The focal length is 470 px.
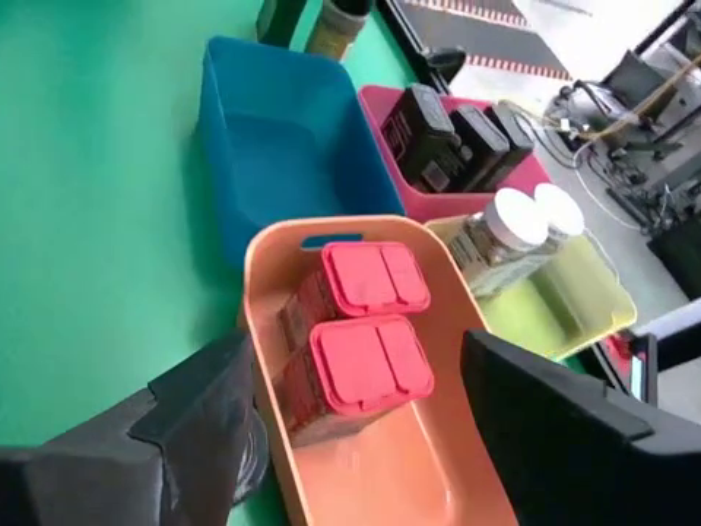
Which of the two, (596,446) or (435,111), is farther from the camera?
(435,111)

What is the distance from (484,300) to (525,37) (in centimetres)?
369.9

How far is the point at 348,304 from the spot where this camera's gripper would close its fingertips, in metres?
0.15

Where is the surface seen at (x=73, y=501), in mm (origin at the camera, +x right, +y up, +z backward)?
(-26, -22, -42)

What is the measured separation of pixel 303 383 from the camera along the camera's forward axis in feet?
0.82

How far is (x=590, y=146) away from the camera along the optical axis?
2972 millimetres

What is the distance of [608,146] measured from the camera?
3066mm

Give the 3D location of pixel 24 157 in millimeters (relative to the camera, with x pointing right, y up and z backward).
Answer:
(-227, 74, -314)

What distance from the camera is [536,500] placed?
78 millimetres

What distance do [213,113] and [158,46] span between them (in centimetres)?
14.8

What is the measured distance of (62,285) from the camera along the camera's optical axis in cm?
28.1

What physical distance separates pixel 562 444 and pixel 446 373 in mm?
265

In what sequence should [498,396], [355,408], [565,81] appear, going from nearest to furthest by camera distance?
[498,396]
[355,408]
[565,81]

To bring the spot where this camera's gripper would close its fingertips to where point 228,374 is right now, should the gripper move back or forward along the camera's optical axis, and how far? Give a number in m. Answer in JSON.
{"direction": "back", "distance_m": 0.025}

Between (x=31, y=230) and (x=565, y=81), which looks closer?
(x=31, y=230)

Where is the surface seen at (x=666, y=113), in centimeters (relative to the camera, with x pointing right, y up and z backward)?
(199.6, 94.8, -313.4)

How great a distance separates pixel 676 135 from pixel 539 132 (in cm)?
103.1

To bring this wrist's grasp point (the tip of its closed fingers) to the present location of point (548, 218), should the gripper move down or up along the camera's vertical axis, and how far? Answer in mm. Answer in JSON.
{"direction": "up", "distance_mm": 51}

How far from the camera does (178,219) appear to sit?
1.128 feet

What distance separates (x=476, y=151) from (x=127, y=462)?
0.42 metres

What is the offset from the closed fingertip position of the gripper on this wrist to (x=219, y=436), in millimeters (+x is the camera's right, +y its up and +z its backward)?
(-26, -11, 29)

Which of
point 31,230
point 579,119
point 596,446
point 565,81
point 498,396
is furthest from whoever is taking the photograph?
point 565,81

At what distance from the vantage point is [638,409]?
0.224ft

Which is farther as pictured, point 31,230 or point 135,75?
point 135,75

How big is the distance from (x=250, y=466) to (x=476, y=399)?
108 mm

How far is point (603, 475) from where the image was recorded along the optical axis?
2.43 inches

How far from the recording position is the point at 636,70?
119.80 inches
